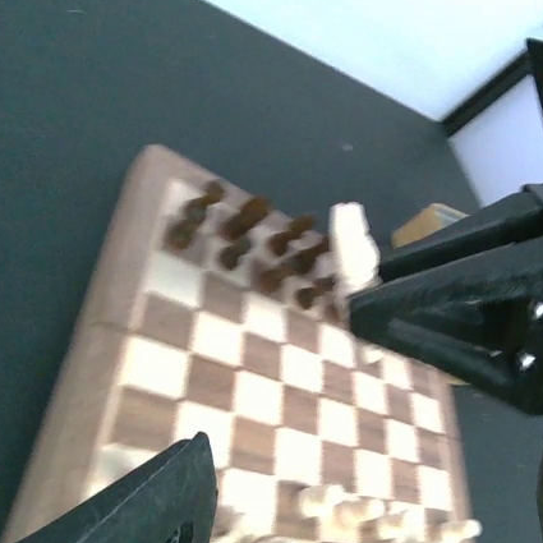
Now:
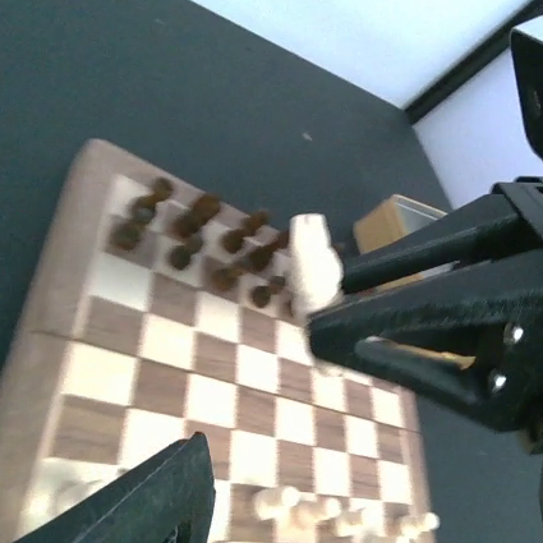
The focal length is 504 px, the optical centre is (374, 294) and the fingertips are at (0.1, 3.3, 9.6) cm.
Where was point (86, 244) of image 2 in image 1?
[142, 243]
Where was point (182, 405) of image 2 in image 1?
[230, 400]
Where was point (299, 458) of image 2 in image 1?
[342, 458]
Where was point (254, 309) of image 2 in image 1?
[299, 311]
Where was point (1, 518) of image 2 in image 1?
[65, 497]
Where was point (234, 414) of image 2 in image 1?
[280, 412]
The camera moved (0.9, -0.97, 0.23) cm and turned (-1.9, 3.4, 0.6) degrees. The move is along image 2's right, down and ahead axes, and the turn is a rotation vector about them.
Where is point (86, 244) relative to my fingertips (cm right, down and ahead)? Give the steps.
In image 1: (142, 243)
Lens distortion: small, but the point shifts too little to triangulate reliably
Depth by eye: about 27.5 cm
Right of the camera: about -15.9 cm
Down from the camera: about -2.8 cm
From the fingertips = (right, down, depth) - fingertips = (-15.9, -2.8, 27.5) - (0.1, 3.3, 9.6) = (-16.0, -6.1, 17.9) cm
Between the fingers? no
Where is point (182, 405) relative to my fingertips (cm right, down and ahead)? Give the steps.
In image 1: (230, 400)
Lens distortion: small
With the camera's turn undone = (230, 400) rotated by (1.9, -3.4, -0.6) degrees = (199, 386)
Disparity in y = 386 - 405 = -19 px
Pixels from centre = 386 - 294 = 92 px
Depth = (focal length * move down - pixels from centre * move ahead) / disparity = (504 * (-0.97) - 92 * 0.23) / (-19) = (-488.88 - 21.16) / (-19) = -510.04 / (-19) = 26.8 cm
Right of the camera = (x - centre x) * depth / focal length = (182 - 374) * 26.8 / 504 = -10.2 cm
Down from the camera = (y - centre y) * depth / focal length = (405 - 294) * 26.8 / 504 = 5.9 cm
From the fingertips = (right, down, depth) - fingertips = (-10.2, 5.9, 26.8) - (0.1, 3.3, 9.6) = (-10.3, 2.6, 17.2) cm
Between the fingers? no
